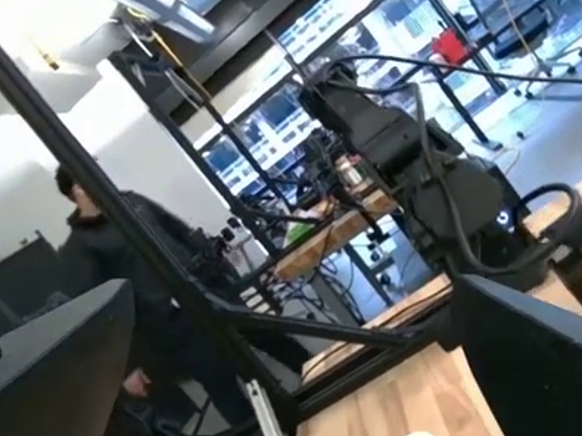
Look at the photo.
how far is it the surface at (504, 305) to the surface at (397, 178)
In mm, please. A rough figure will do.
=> 394 millimeters
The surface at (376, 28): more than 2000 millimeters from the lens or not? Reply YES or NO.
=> YES
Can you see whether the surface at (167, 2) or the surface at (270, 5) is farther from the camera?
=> the surface at (270, 5)
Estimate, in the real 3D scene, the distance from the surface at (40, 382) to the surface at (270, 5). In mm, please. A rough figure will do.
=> 4611 millimeters
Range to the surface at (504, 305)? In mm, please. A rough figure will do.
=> 94 millimeters
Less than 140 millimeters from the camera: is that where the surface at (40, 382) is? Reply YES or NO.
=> YES
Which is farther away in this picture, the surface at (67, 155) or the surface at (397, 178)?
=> the surface at (67, 155)
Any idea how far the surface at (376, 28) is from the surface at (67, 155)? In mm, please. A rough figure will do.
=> 4110 millimeters
